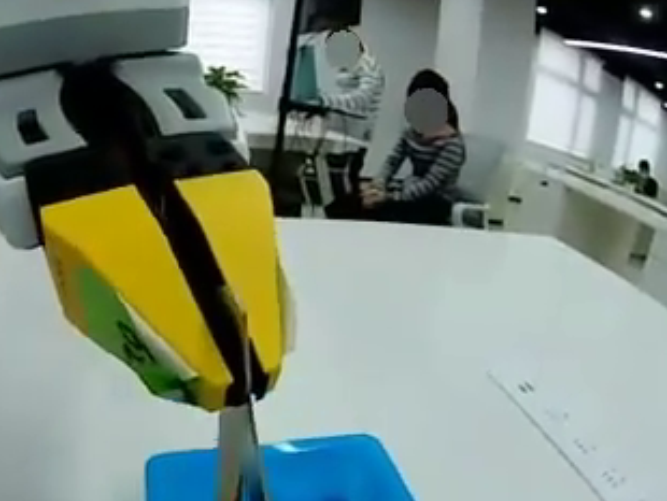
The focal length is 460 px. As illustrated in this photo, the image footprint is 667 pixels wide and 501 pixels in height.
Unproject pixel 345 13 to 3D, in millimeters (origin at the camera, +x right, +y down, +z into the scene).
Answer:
(83, -936, 1631)

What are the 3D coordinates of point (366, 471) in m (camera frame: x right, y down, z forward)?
(0.021, 0.114, 0.218)

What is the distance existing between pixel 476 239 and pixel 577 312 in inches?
11.48

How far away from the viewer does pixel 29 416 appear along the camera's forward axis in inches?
9.52

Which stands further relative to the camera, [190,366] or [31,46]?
[31,46]

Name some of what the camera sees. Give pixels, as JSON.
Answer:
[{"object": "tweezers", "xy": [237, 459]}]

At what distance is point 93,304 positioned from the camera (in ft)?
0.241

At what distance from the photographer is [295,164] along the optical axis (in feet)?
7.409

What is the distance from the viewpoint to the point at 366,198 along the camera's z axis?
2.223 meters

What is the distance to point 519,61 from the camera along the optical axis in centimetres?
385.2

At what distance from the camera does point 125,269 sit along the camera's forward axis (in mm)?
70

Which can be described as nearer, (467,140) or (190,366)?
(190,366)

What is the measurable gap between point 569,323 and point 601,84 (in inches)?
235.68

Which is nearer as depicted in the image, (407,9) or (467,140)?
(467,140)

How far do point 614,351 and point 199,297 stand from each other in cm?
59.1

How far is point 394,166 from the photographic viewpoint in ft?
7.476

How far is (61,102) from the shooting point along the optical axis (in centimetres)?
11.3

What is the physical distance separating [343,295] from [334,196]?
187.9cm
